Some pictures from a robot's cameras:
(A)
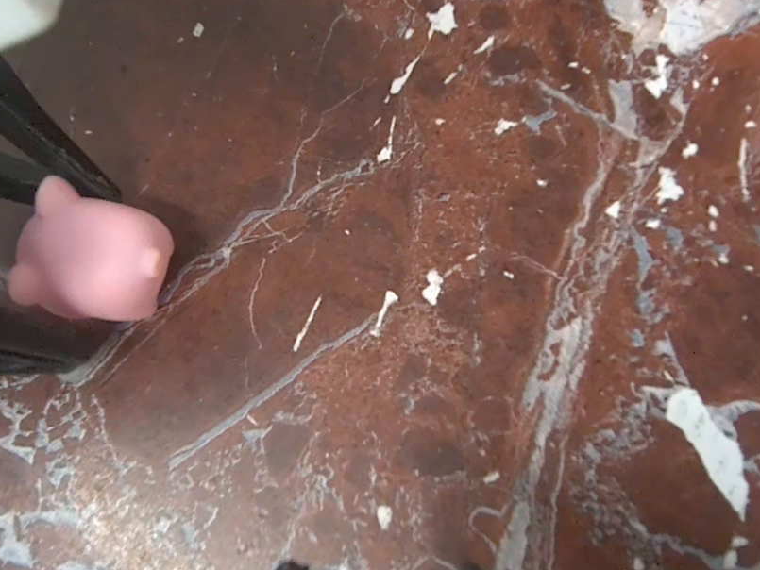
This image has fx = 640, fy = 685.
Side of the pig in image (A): left.
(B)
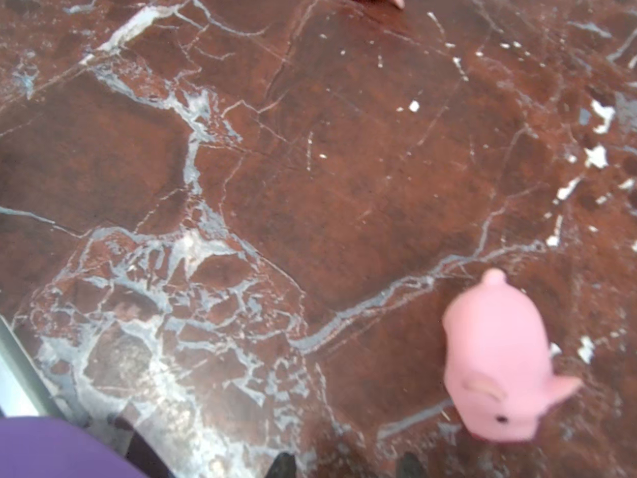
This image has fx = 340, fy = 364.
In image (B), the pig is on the right.
